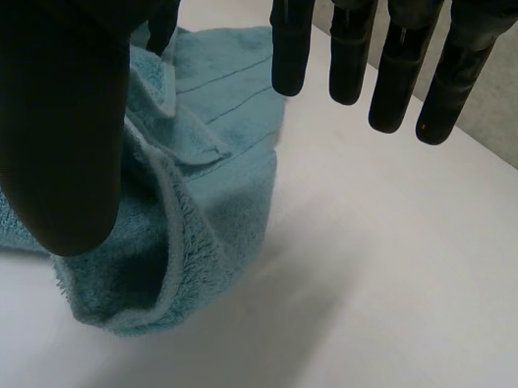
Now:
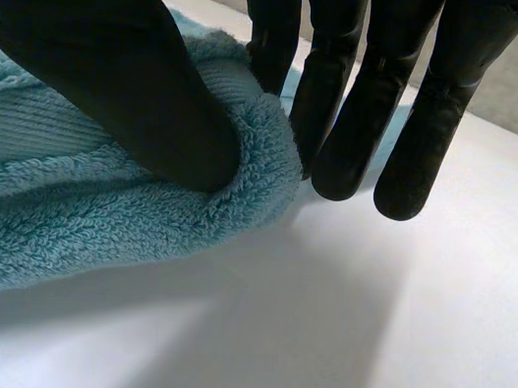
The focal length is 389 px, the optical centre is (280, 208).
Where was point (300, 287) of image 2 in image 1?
[271, 227]
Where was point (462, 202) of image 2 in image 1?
[412, 188]
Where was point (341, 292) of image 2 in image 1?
[301, 236]
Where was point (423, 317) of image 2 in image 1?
[357, 264]
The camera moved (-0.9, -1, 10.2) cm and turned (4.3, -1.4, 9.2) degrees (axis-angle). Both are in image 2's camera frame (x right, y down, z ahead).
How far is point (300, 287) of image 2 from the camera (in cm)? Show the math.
Match in image 1: (271, 227)
Lens distortion: small
Without the rotation = (271, 227) rotated by (-4.3, 1.4, -9.2) degrees = (286, 257)
Disparity in y = 257 − 287 = -30 px
Pixels from centre = 257 − 208 = 49 px
Depth = (focal length × move down − pixels from centre × move ahead) ÷ disparity = (389 × (-1) − 49 × 10.2) ÷ (-30) = (-389 − 499.8) ÷ (-30) = -888.8 ÷ (-30) = 29.6 cm
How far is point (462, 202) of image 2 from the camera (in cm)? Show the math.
Match in image 1: (412, 188)
Lens distortion: small
Without the rotation = (412, 188) rotated by (-4.3, 1.4, -9.2) degrees = (420, 195)
Disparity in x = 420 − 462 = -42 px
Pixels from centre = 420 − 280 = 140 px
Depth = (focal length × move right − pixels from centre × move ahead) ÷ disparity = (389 × (-0.9) − 140 × 10.2) ÷ (-42) = (-350.1 − 1428) ÷ (-42) = -1778.1 ÷ (-42) = 42.3 cm
